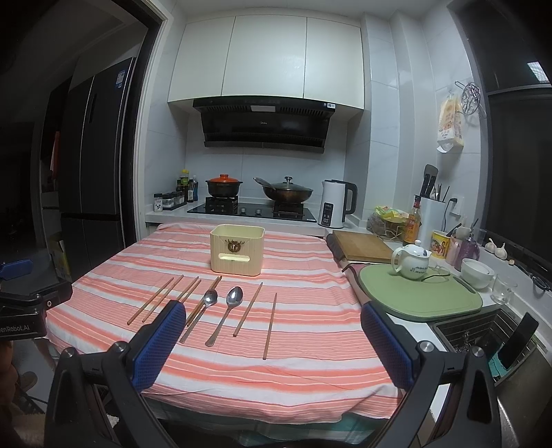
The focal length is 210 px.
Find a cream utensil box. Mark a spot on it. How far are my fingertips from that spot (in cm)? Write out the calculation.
Where the fingertips would meet: pixel (273, 296), depth ≈ 12.9 cm
Cream utensil box: pixel (236, 246), depth ≈ 61.9 cm
Ahead = object depth - fingertip depth = 61.9 - 12.9 = 49.0 cm
Right of the fingertips ≈ -10.5 cm
Down from the fingertips ≈ -1.2 cm
Total distance = sqrt(ahead^2 + right^2 + down^2) = sqrt(49.0^2 + (-10.5)^2 + (-1.2)^2) = 50.1 cm
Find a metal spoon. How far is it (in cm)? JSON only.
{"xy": [234, 297], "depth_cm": 50.4}
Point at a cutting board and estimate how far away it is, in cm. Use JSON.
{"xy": [357, 246], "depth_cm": 75.0}
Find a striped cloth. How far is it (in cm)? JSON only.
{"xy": [323, 370], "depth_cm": 31.4}
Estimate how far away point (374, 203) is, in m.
1.098
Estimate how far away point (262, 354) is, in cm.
35.3
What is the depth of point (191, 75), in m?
1.000
